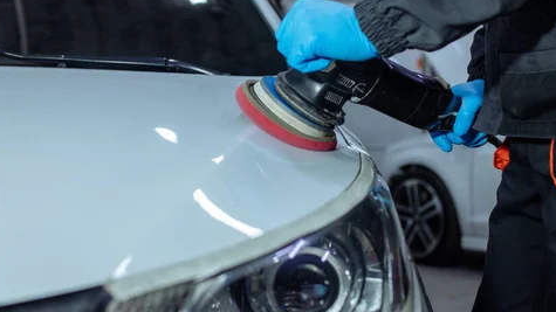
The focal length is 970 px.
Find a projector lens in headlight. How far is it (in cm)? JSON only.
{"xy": [308, 288], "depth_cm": 102.4}
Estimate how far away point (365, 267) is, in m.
1.06
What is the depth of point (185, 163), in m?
1.11
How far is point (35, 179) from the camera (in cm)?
106.0
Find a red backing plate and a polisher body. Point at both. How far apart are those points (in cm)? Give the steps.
Red backing plate: pixel (276, 127), depth ≈ 120.3 cm
Polisher body: pixel (337, 87), depth ≈ 121.1 cm
Difference across the image ≈ 9.1 cm
Depth difference = 121.1 − 120.3 = 0.8 cm
Straight-line distance = √(difference across the image² + depth difference²) = √(9.1² + 0.8²) = 9.1 cm
